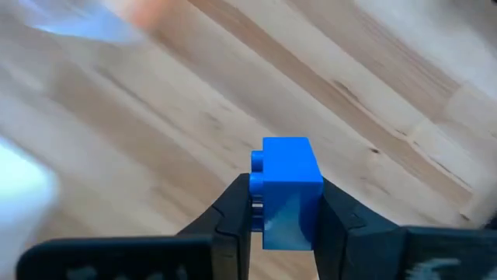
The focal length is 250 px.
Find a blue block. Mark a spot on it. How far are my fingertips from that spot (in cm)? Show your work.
Where the fingertips would meet: at (276, 183), depth ~ 10.9 cm
Blue block: at (285, 176), depth ~ 8.4 cm
Ahead = object depth - fingertip depth = 8.4 - 10.9 = -2.5 cm
Right of the fingertips ~ 0.1 cm
Down from the fingertips ~ -0.7 cm
Total distance = sqrt(ahead**2 + right**2 + down**2) = sqrt((-2.5)**2 + 0.1**2 + (-0.7)**2) = 2.6 cm
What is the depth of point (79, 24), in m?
0.199
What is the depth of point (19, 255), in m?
0.227
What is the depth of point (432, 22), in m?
0.198
